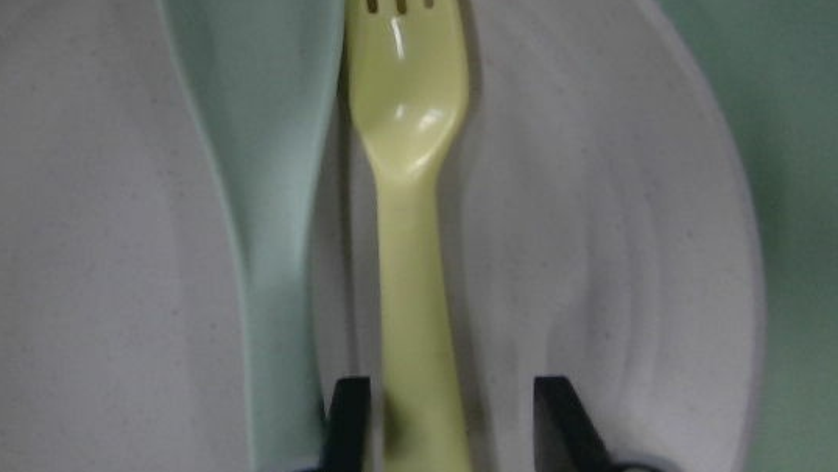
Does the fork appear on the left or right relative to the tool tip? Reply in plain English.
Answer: From what I can see, left.
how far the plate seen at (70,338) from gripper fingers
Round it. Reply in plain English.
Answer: 9 cm from the fingertips.
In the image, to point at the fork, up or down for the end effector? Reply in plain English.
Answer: Nudge it up.
